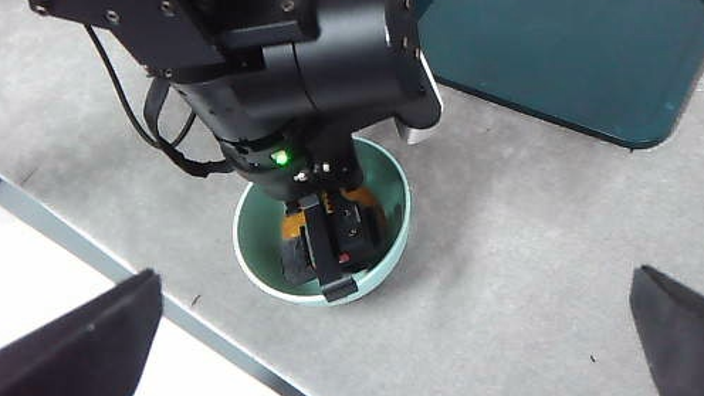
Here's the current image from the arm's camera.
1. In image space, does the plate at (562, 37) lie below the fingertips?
no
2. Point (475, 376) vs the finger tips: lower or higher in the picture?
lower
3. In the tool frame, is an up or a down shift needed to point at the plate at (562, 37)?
down
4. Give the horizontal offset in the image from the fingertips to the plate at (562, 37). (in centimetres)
right by 13.5
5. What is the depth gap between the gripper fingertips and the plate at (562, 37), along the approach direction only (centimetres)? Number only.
40.9
